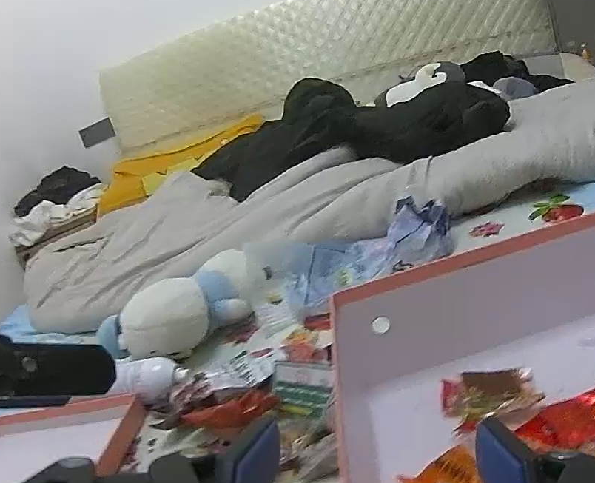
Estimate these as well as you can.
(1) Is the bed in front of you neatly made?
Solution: No, it's messy.
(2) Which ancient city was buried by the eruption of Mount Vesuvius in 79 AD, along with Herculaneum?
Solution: Pompeii was buried by that eruption.
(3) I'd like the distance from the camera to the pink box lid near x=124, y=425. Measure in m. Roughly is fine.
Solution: 0.6 meters
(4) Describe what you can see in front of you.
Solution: I see a messy bed with rumpled gray bedding, dark clothes, stuffed animals, and a clutter of wrapped packets around open pink-edged boxes.
